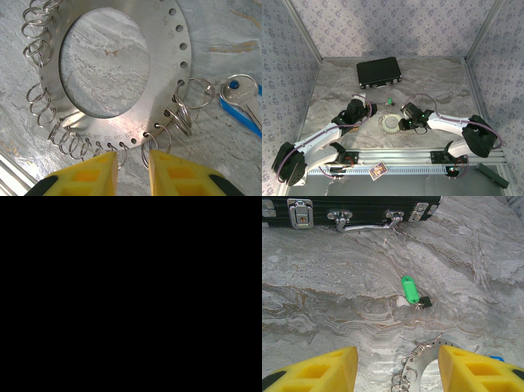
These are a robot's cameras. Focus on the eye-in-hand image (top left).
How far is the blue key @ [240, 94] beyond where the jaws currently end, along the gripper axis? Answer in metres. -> About 0.014 metres
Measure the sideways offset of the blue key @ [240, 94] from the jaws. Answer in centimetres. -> Right by 6.1 centimetres
